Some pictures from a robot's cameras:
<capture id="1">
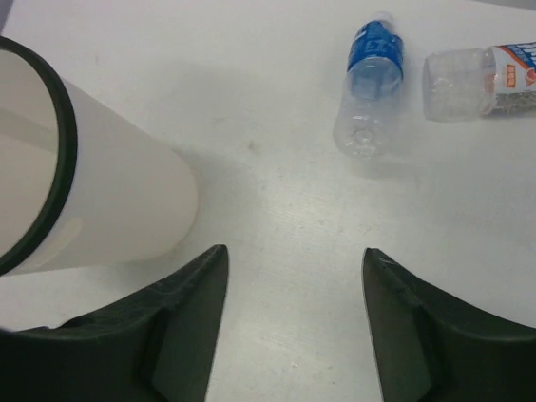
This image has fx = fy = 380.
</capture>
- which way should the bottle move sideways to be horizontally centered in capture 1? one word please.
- Left
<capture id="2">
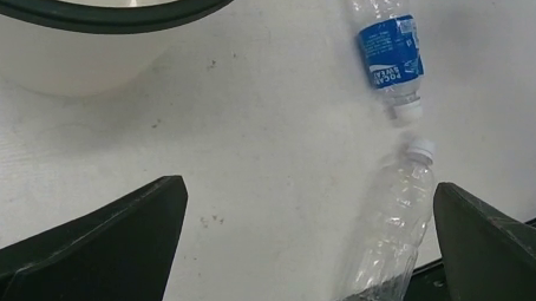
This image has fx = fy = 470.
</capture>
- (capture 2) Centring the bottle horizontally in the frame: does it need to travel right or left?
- Left
